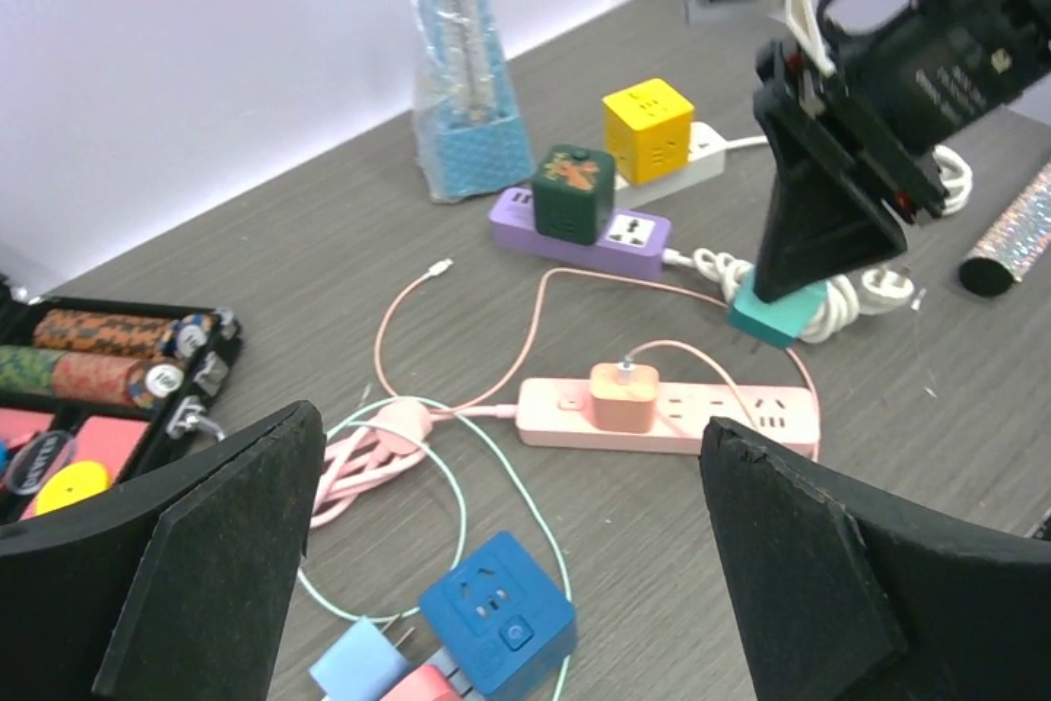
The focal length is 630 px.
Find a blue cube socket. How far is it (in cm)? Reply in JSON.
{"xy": [772, 322], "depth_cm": 35.4}
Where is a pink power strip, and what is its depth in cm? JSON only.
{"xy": [553, 402], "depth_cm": 44.8}
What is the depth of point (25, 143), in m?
0.557
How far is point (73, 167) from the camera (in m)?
0.591
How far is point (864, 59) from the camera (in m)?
0.261
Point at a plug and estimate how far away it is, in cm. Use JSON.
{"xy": [497, 609], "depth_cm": 30.8}
